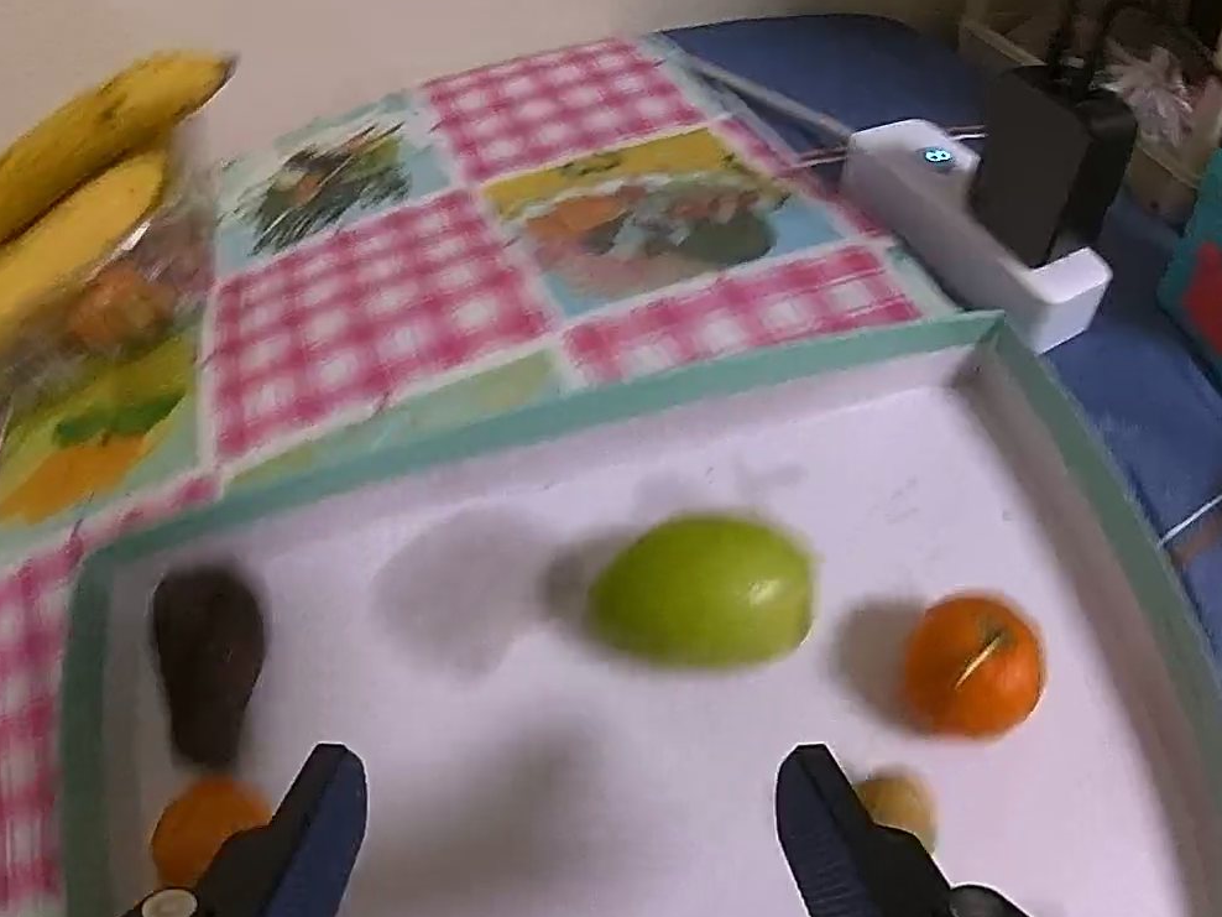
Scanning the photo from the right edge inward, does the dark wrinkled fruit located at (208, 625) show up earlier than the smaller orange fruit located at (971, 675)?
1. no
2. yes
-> 1. no
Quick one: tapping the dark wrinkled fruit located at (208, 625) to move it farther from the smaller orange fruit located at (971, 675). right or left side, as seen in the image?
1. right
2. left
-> 1. right
